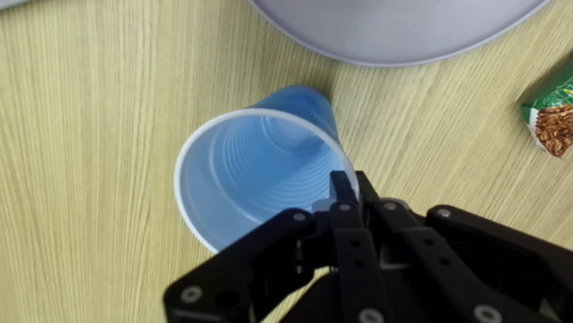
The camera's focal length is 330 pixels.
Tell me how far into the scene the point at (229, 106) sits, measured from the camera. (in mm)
286 mm
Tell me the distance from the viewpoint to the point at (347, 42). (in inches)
9.5 in
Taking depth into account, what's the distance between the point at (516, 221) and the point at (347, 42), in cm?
22.4 cm
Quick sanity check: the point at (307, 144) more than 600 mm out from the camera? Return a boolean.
false
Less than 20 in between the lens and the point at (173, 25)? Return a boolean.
true
